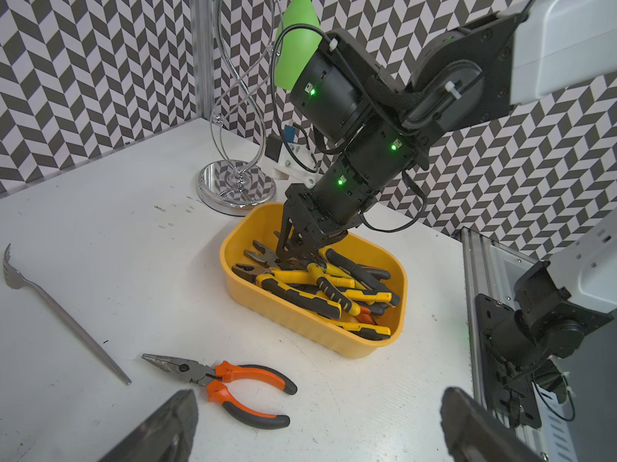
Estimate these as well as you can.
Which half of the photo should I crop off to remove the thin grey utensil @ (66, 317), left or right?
Left.

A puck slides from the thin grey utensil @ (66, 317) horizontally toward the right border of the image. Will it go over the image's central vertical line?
Yes.

